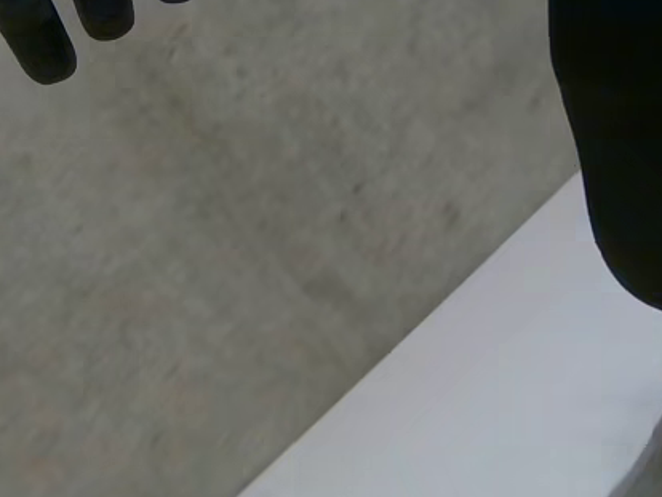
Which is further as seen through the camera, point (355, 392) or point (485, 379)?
point (355, 392)

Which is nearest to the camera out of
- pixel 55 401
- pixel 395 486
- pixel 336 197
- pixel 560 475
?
pixel 560 475

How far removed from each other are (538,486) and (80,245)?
0.47 meters

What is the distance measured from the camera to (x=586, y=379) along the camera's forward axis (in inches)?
16.65

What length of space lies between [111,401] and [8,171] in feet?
0.83

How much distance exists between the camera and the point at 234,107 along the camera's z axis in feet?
2.26

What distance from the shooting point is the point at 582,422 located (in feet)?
1.27

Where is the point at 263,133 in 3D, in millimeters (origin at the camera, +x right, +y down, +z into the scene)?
(-77, -130, 699)

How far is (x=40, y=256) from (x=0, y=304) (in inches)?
2.31

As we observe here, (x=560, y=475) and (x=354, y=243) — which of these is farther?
(x=354, y=243)

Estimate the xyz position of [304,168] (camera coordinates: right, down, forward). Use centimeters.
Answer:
(-3.1, -9.1, 71.1)

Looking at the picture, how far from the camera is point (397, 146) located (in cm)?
75.3

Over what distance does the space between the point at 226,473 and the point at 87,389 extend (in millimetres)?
168

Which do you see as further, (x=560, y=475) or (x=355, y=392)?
(x=355, y=392)

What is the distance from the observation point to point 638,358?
40.4 cm

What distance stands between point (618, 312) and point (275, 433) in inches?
14.63

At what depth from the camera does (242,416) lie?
26.21 inches

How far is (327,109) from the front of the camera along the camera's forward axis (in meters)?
0.73

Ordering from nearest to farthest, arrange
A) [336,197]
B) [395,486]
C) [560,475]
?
[560,475], [395,486], [336,197]

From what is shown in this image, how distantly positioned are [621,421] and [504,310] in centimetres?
24.2

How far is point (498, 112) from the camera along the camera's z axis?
2.638 feet

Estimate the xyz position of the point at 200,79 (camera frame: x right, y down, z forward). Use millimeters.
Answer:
(-144, -188, 680)

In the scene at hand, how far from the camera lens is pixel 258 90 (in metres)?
0.70
